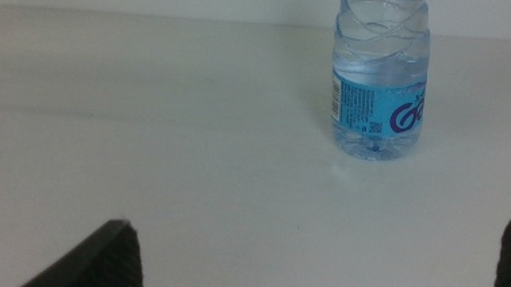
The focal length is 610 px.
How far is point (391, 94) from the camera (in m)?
0.399
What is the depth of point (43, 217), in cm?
38.1
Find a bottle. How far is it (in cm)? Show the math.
Pixel: (380, 54)
Edges: (334, 35), (429, 35)
Size in the image = 429 - 334 = 95 px
Real size ≈ 6.1 cm
Depth = focal length × real size / size in the image = 610 × 6.1 / 95 = 39.2 cm
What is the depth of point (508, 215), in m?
0.381
